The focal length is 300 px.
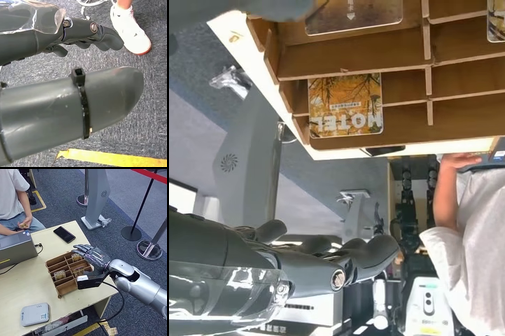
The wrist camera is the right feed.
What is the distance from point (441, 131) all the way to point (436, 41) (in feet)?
0.209

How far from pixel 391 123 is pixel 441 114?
37 millimetres

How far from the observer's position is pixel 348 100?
0.221 metres

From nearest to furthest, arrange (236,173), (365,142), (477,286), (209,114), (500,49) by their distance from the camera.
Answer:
(500,49) < (365,142) < (477,286) < (236,173) < (209,114)

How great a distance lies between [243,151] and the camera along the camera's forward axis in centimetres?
143.1

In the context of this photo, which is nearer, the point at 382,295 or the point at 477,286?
the point at 477,286

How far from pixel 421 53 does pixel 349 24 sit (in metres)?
0.054

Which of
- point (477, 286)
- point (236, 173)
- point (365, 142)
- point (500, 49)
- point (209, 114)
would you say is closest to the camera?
point (500, 49)

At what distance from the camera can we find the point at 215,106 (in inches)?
72.07

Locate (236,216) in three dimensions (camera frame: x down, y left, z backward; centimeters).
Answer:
(21.4, 44.2, -130.5)

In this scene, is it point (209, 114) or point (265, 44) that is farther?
point (209, 114)

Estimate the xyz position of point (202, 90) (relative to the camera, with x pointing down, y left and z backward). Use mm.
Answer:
(-440, 767, -1681)

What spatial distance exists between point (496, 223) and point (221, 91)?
1487 millimetres

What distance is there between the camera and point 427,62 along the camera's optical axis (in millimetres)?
192

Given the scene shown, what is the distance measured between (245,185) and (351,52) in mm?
1234

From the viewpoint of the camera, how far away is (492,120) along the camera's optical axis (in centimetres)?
22.1

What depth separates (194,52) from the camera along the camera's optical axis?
1421 millimetres

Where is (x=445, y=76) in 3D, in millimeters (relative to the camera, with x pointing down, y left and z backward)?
(-63, -75, -212)

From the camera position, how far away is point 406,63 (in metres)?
0.196

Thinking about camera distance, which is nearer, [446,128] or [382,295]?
[446,128]

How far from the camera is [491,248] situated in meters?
0.937

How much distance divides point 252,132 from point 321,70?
1328 millimetres

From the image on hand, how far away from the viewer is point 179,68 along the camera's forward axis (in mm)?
1526
